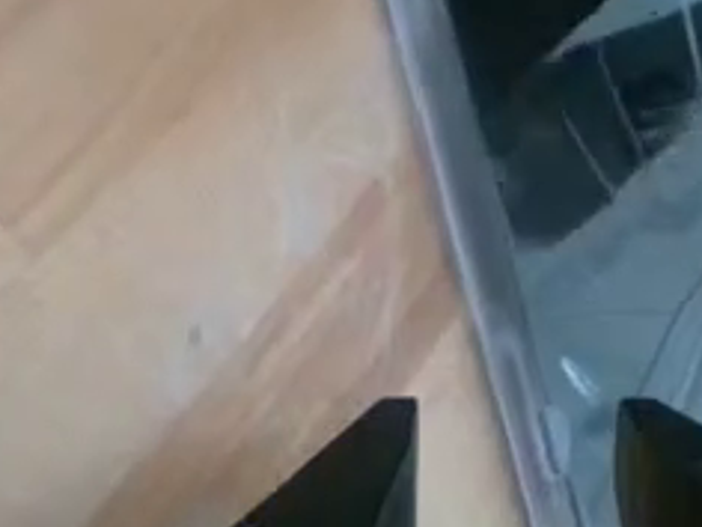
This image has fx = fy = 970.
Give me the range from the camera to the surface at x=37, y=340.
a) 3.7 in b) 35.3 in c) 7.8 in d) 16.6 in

a

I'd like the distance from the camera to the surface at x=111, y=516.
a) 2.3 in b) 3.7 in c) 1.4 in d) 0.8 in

b

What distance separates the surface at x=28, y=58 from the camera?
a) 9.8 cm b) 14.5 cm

a

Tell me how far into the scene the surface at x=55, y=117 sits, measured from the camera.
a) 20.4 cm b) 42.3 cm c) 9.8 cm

c

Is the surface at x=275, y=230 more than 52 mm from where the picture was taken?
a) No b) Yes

b

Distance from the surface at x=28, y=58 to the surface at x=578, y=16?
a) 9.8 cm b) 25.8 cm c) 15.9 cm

a

